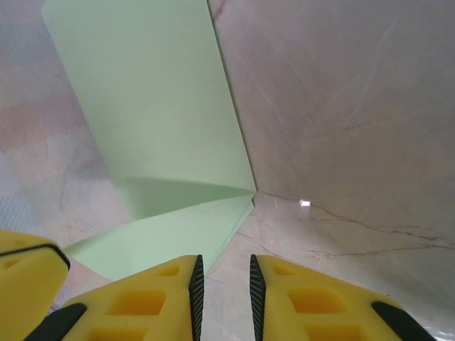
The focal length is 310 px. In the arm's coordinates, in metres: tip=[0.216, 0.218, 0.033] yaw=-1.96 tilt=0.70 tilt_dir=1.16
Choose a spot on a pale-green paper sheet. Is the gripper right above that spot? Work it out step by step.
Pale-green paper sheet: pixel (130, 27)
Where the gripper would land: (270, 229)
Gap right in the image ≈ -0.068 m
Gap up in the image ≈ 0.065 m
Image right, in the arm's axes = (cos(yaw), sin(yaw)) = (cos(-1.96), sin(-1.96)) = (-0.379, -0.925)
Image up, in the arm's axes = (-sin(yaw), cos(yaw)) = (0.925, -0.379)
Move = gap right × image right + gap up × image up = -0.068 × (-0.379, -0.925) + 0.065 × (0.925, -0.379) = (0.086, 0.038) m
Goal = tip + move = (0.216, 0.218) + (0.086, 0.038) = (0.302, 0.256) m
Length of the move = √(0.086² + 0.038²) = 0.094 m
Lined up (within 0.02 m)? 0.094 ≥ 0.02, so no
